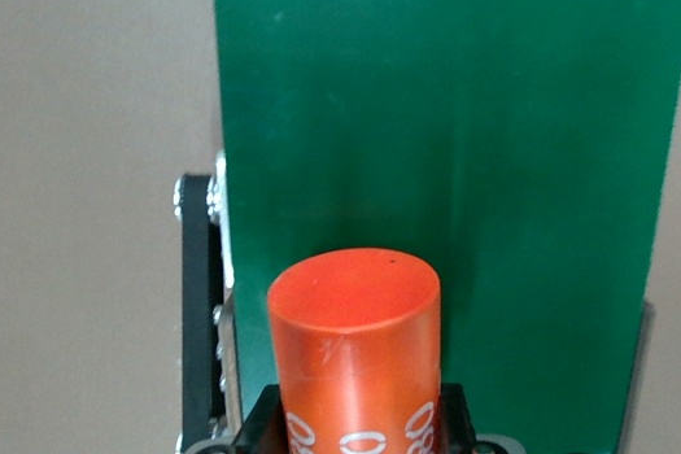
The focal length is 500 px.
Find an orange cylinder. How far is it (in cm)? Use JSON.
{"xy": [356, 313], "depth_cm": 11.7}
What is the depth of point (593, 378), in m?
0.193
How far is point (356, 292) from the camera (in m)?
0.126
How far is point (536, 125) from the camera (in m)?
0.162
